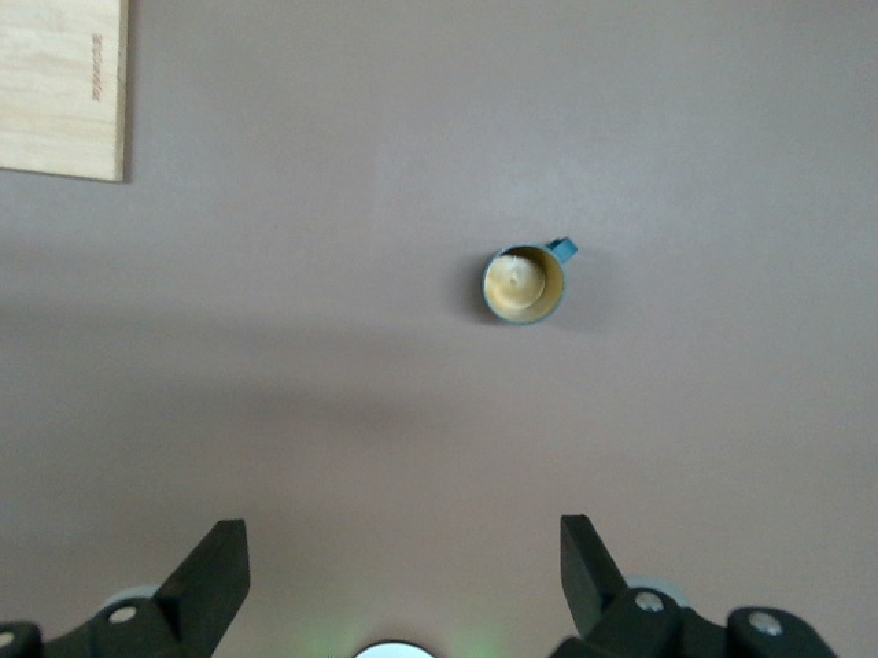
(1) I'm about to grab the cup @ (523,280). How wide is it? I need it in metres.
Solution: 0.094 m.
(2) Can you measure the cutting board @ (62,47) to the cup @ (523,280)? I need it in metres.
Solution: 0.580 m.
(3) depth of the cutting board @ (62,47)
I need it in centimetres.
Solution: 58.9 cm.
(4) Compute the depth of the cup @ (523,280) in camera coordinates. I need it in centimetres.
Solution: 61.8 cm.
